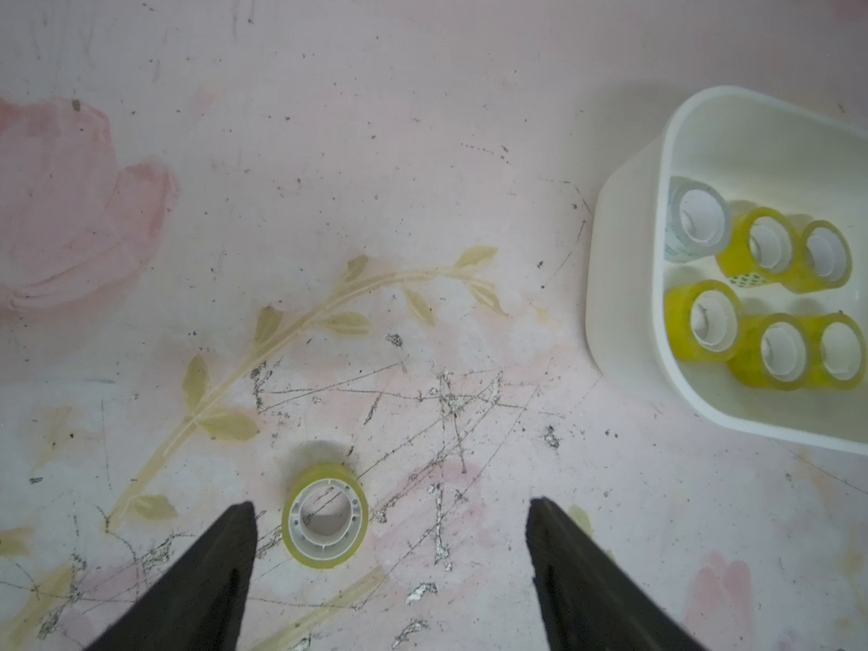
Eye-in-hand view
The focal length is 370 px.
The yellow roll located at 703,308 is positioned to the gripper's right.
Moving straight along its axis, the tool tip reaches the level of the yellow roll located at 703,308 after 0.158 meters.
